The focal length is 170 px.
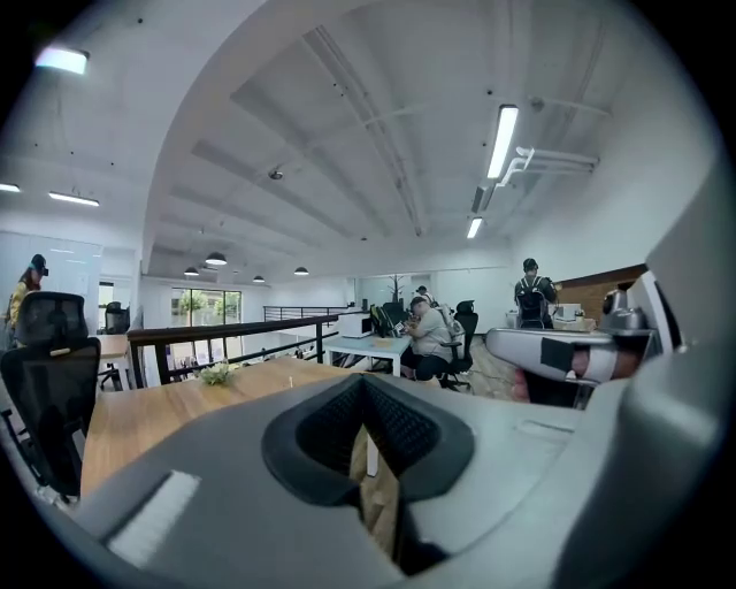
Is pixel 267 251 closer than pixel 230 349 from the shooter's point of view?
Yes

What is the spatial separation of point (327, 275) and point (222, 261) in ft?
12.054

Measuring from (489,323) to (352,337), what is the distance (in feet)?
16.224

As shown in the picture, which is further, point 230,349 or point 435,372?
point 230,349

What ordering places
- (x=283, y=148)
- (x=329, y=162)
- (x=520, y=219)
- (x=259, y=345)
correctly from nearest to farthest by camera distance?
(x=283, y=148), (x=329, y=162), (x=520, y=219), (x=259, y=345)

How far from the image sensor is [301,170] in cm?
280.2

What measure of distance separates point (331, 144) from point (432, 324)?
300.1 cm

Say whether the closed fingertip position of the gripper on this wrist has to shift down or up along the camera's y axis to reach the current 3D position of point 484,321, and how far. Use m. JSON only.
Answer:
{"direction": "down", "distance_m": 0.911}

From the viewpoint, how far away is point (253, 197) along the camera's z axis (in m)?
3.316

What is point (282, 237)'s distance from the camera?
5.378 m

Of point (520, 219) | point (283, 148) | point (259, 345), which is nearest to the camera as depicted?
point (283, 148)

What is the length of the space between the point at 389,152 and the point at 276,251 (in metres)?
5.310

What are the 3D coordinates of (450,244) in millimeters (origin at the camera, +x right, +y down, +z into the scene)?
(2823, -1545, 5305)

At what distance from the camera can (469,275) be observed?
16.671 ft

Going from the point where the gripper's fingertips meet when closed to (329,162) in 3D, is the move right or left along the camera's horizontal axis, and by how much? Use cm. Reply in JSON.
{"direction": "left", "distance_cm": 63.9}

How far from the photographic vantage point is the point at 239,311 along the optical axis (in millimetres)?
6492

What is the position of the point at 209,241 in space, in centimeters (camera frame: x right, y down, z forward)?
(-508.5, -164.6, 446.0)

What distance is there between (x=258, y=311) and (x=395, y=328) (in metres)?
7.004

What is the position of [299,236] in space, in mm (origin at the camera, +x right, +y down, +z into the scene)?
(-2243, -1882, 5617)

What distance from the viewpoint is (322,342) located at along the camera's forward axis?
179.9 cm

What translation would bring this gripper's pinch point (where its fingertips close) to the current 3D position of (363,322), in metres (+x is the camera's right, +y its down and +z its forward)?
(-0.019, 0.307, 1.839)

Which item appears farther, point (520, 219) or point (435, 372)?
point (520, 219)

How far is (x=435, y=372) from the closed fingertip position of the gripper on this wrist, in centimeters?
183.5

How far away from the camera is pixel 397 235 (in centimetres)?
591.5

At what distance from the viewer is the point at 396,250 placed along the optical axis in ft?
19.363

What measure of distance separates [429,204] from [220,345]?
9412mm

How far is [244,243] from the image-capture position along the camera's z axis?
501.0cm
